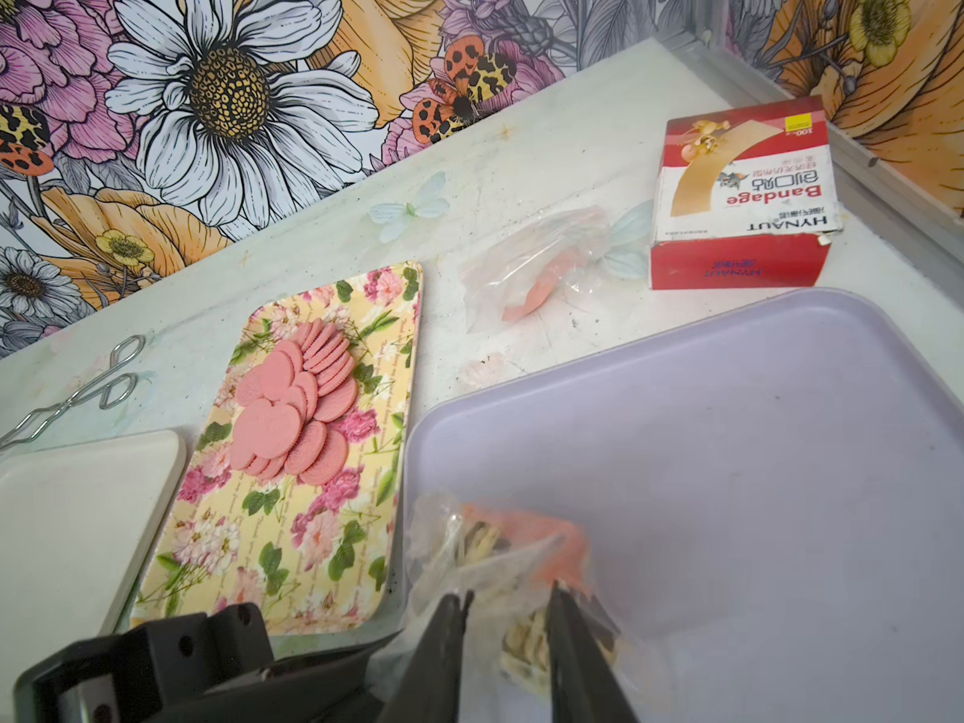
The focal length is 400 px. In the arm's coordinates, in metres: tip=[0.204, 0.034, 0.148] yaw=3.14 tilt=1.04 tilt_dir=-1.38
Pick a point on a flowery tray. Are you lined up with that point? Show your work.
Flowery tray: at (287, 576)
Going straight down, the gripper lands at: (592, 629)
Offset right in the image ≈ -0.205 m
Offset up in the image ≈ 0.030 m
Image right, in the arm's axes = (cos(yaw), sin(yaw)) = (cos(3.14), sin(3.14)) = (-1.000, 0.002)
Image up, in the arm's axes = (-sin(yaw), cos(yaw)) = (-0.002, -1.000)
Move = offset right × image right + offset up × image up = -0.205 × (-1.000, 0.002) + 0.030 × (-0.002, -1.000) = (0.205, -0.030) m
New position = tip + move = (0.204, 0.034) + (0.205, -0.030) = (0.409, 0.004) m
Length of the move = √(0.205² + (-0.030)²) = 0.207 m
Lined up (within 0.02 m)? 0.207 ≥ 0.02, so no
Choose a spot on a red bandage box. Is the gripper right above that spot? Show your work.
Red bandage box: at (745, 193)
Going straight down, the gripper lands at: (592, 629)
Offset right in the image ≈ 0.134 m
Offset up in the image ≈ 0.237 m
Image right, in the arm's axes = (cos(yaw), sin(yaw)) = (cos(3.14), sin(3.14)) = (-1.000, 0.002)
Image up, in the arm's axes = (-sin(yaw), cos(yaw)) = (-0.002, -1.000)
Move = offset right × image right + offset up × image up = 0.134 × (-1.000, 0.002) + 0.237 × (-0.002, -1.000) = (-0.134, -0.237) m
New position = tip + move = (0.204, 0.034) + (-0.134, -0.237) = (0.070, -0.203) m
Length of the move = √((-0.134)² + (-0.237)²) = 0.272 m
Lined up (within 0.02 m)? 0.272 ≥ 0.02, so no
